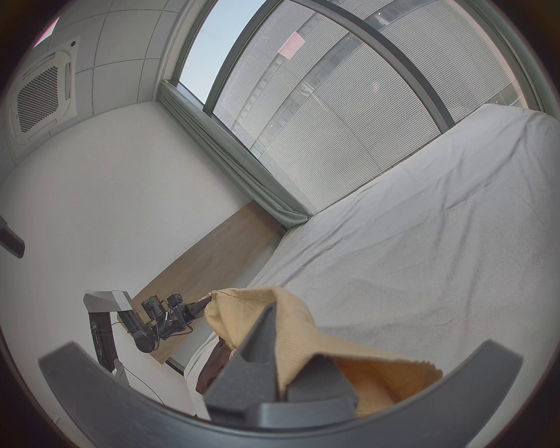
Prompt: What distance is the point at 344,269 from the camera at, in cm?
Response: 47.5 centimeters

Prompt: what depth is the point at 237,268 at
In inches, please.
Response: 43.5 inches

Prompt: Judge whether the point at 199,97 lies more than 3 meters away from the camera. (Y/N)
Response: N

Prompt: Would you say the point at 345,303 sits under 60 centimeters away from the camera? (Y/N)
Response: Y

